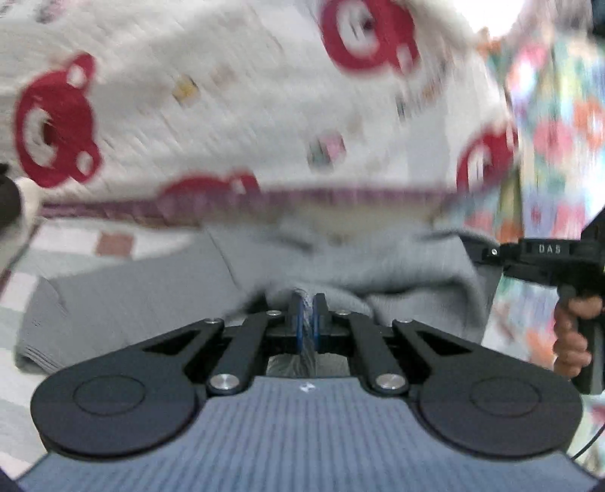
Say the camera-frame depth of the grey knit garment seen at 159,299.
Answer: 331 millimeters.
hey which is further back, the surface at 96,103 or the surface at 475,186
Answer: The surface at 475,186.
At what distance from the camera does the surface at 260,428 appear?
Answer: 46 millimeters.
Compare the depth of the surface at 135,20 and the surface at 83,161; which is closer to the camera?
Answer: The surface at 135,20.
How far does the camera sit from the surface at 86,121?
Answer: 335 millimeters.
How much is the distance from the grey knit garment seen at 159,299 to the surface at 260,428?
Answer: 342 millimeters.
